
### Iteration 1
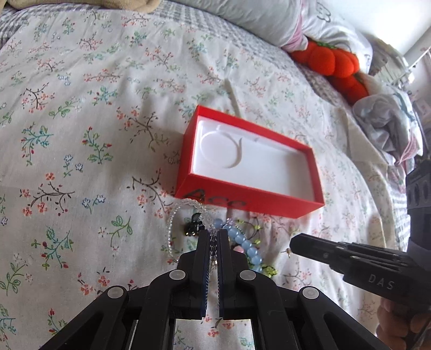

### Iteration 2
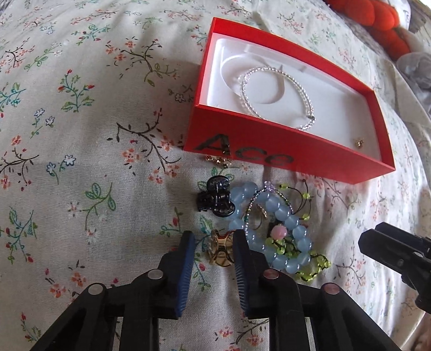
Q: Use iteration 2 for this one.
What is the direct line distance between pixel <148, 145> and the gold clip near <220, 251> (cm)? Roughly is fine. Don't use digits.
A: eight centimetres
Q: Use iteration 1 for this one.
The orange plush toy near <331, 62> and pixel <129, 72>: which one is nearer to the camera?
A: pixel <129, 72>
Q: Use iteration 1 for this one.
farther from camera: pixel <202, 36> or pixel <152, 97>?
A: pixel <202, 36>
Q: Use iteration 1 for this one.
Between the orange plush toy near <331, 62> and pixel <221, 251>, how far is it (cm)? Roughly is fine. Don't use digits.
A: ninety centimetres
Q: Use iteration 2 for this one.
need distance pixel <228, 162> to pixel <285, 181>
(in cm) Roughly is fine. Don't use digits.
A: five centimetres
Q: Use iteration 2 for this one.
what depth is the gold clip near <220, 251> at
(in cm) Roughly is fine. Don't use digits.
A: twelve centimetres
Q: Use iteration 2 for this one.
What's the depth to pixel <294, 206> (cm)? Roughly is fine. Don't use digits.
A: fifteen centimetres
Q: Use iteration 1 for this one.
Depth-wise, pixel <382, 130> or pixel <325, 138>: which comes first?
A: pixel <325, 138>
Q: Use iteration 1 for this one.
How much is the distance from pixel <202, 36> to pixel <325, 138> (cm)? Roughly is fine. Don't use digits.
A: forty-two centimetres
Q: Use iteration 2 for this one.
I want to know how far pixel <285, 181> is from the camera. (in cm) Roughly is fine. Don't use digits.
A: sixteen centimetres
